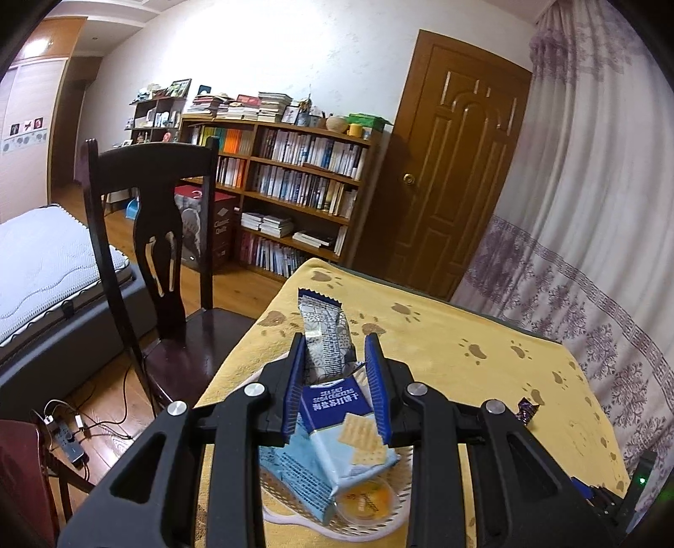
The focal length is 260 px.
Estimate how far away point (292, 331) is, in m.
0.343
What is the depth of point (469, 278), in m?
1.506
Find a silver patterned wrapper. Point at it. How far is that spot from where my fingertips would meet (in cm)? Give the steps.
Where the fingertips would meet: pixel (334, 344), depth ≈ 13.1 cm
Silver patterned wrapper: pixel (326, 332), depth ≈ 11.4 cm
Forward = object depth - fingertip depth = 11.4 - 13.1 = -1.7 cm
Right of the fingertips ≈ -0.3 cm
Down from the fingertips ≈ -1.0 cm
Distance = √(forward² + right² + down²) = √((-1.7)² + (-0.3)² + (-1.0)²) = 2.0 cm
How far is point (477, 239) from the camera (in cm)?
159.2
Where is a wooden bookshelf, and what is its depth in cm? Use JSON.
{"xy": [294, 177], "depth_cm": 164.6}
